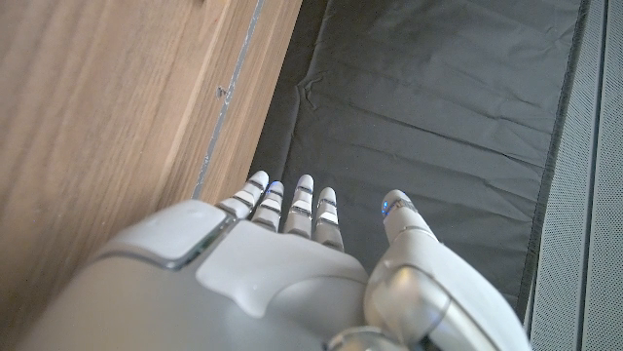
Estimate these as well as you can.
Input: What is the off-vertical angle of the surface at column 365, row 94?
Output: 0°.
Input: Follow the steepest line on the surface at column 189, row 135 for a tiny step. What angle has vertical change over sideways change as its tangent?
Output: 0°.
